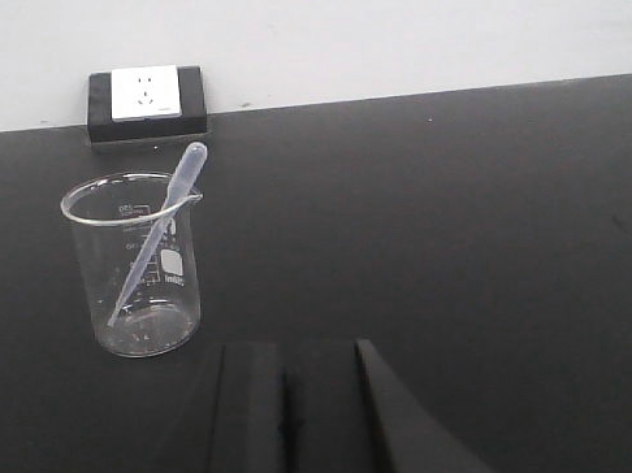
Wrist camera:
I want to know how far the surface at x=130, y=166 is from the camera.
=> 71.5 centimeters
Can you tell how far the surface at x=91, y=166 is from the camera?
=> 71.9 centimeters
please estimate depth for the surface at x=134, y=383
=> 37.5 centimeters
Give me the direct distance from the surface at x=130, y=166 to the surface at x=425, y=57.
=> 45.0 centimeters
